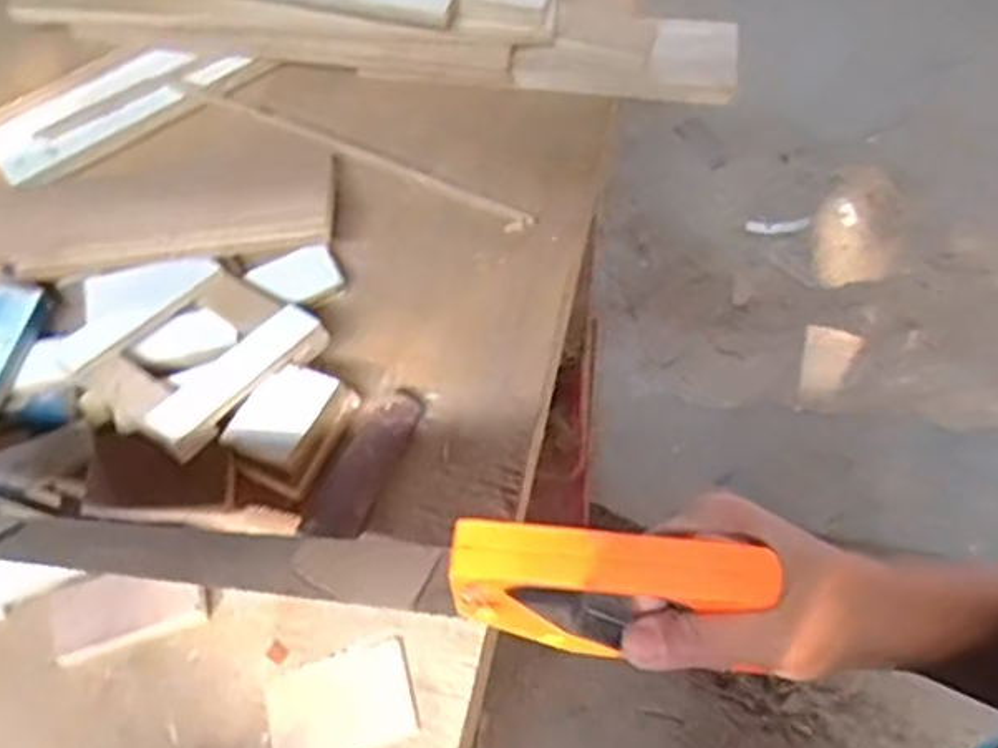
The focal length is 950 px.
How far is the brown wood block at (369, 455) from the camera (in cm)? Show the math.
Endpoints: (403, 389), (321, 536)
Actual size ~ 9.5 cm
Size in the image = sqrt((403 - 321)**2 + (536 - 389)**2) = 168 px
Depth = focal length * actual size / size in the image = 950 * 9.5 / 168 = 53.7 cm
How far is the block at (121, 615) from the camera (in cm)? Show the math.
Endpoints: (52, 637), (207, 588)
Actual size ~ 8.6 cm
Size in the image = sqrt((207 - 52)**2 + (637 - 588)**2) = 163 px
Depth = focal length * actual size / size in the image = 950 * 8.6 / 163 = 50.1 cm
